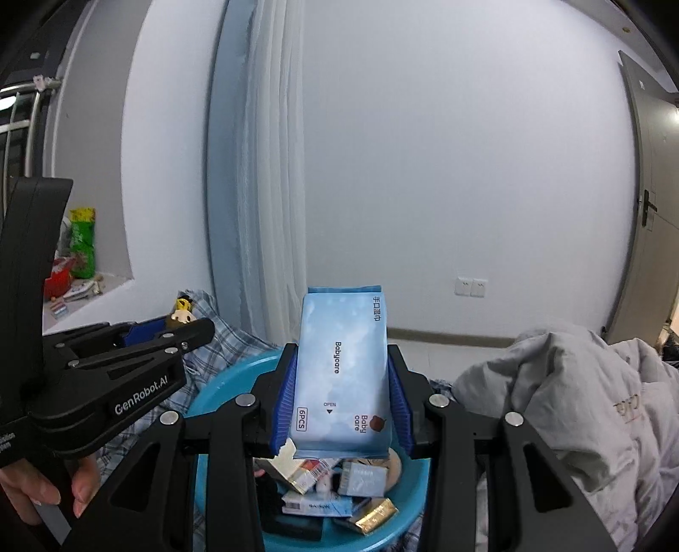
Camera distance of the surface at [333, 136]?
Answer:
Roughly 43.3 in
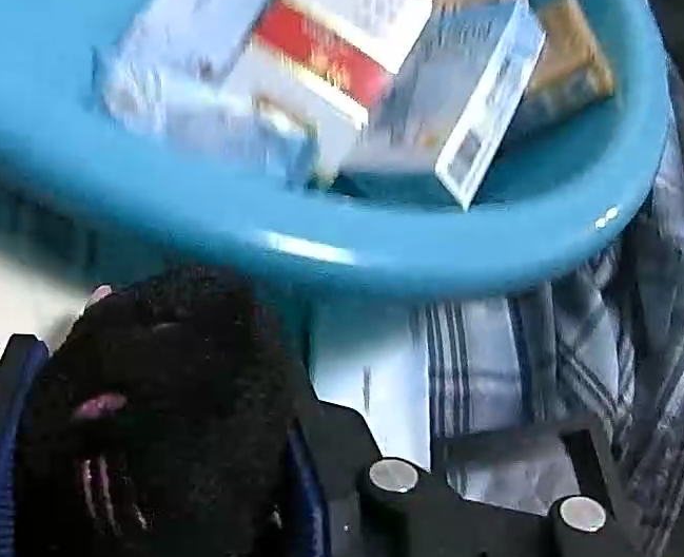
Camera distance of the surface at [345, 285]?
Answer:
Roughly 4.7 in
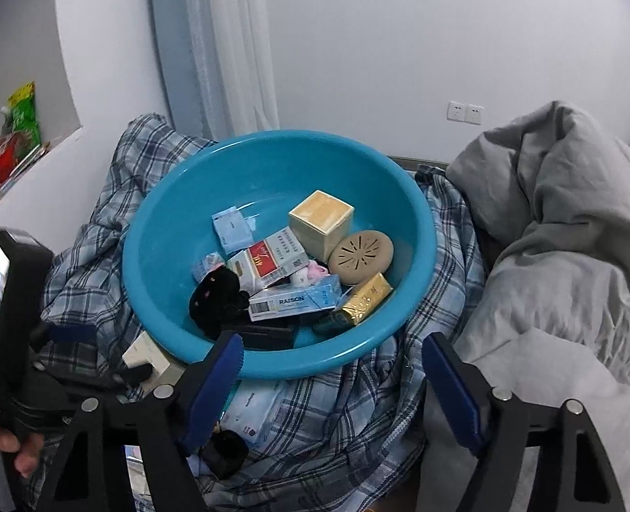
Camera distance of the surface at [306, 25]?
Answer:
Roughly 35.5 in
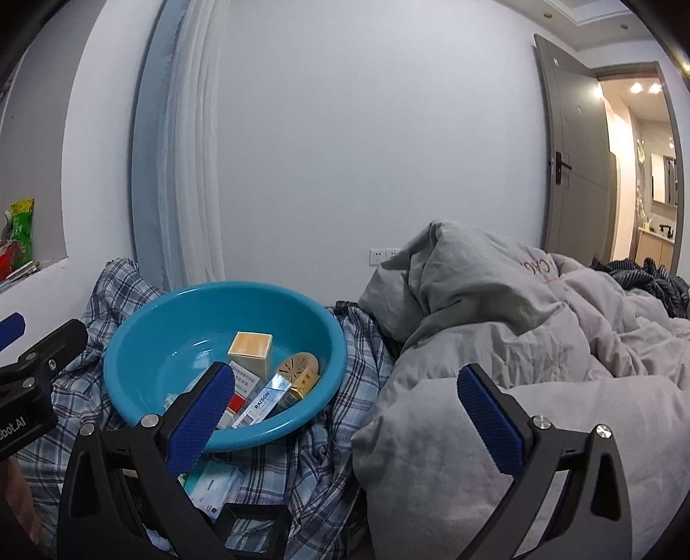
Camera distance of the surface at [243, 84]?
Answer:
Roughly 36.6 in
